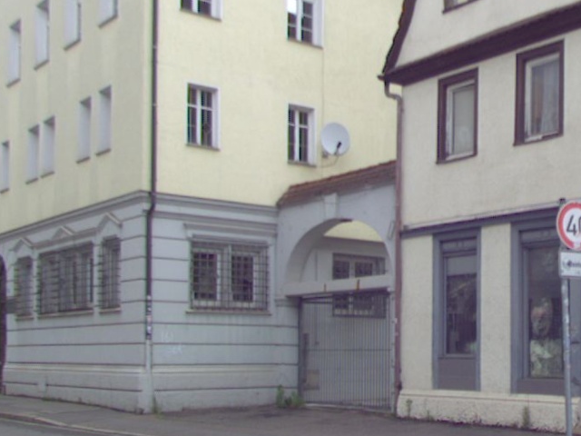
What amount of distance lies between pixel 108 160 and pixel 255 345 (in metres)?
5.11

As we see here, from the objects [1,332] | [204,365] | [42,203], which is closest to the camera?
[204,365]

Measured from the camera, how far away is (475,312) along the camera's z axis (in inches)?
633

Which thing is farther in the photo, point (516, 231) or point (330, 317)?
point (330, 317)

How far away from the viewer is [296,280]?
2136 centimetres

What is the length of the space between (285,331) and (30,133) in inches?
371

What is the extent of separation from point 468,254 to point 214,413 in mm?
6829

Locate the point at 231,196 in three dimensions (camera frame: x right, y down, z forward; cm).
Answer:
(-124, -43, 2089)

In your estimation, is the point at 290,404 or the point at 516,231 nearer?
the point at 516,231

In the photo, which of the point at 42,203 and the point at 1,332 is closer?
the point at 42,203

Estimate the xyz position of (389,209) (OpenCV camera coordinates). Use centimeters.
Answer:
(200, -19, 1822)

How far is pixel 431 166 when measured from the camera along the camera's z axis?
56.3 ft

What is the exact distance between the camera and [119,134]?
2084cm

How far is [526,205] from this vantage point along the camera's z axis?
1502 centimetres

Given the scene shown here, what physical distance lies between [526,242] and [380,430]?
13.3 feet

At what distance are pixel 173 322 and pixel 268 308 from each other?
234 centimetres

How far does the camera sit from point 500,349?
597 inches

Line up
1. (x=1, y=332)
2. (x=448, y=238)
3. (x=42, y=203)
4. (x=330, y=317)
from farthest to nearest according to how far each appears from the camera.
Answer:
(x=1, y=332)
(x=42, y=203)
(x=330, y=317)
(x=448, y=238)

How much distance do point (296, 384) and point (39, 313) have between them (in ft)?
24.9

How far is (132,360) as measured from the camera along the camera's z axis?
1986 centimetres

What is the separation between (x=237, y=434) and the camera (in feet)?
52.0

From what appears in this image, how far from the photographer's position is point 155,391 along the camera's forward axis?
19.5 metres

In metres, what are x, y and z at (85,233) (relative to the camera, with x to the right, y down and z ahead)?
(-4.64, 0.41, 22.20)
